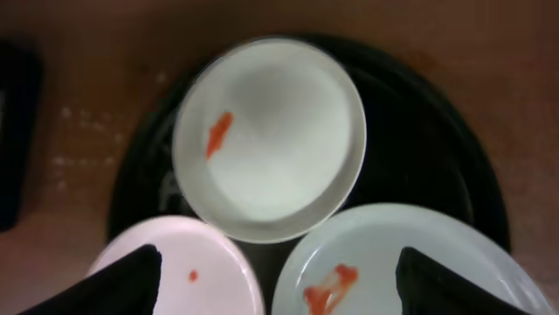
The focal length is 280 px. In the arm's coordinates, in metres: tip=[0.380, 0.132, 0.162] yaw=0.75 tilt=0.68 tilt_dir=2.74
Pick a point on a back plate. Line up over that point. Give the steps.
Back plate: pixel (272, 140)
Going straight down, the gripper lands at: (334, 231)
Gap right in the picture ≈ -0.059 m
Gap up in the picture ≈ 0.084 m
Picture right, in the arm's axes = (cos(yaw), sin(yaw)) = (cos(0.75), sin(0.75)) = (0.732, 0.682)
Picture up, in the arm's axes = (-sin(yaw), cos(yaw)) = (-0.682, 0.732)
Move = gap right * picture right + gap up * picture up = -0.059 * (0.732, 0.682) + 0.084 * (-0.682, 0.732) = (-0.100, 0.021) m
Goal = tip + move = (0.380, 0.132) + (-0.100, 0.021) = (0.280, 0.153) m
Distance to move = sqrt((-0.100)^2 + 0.021^2) = 0.102 m
Lined up before the move (within 0.02 m)? 0.102 >= 0.02, so no
